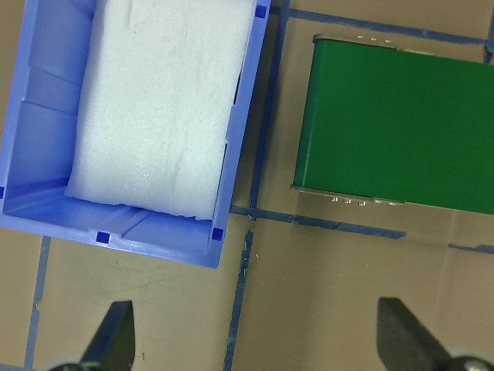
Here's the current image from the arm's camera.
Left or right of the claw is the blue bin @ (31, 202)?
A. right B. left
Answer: B
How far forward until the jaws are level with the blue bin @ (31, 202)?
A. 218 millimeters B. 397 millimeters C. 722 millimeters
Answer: A
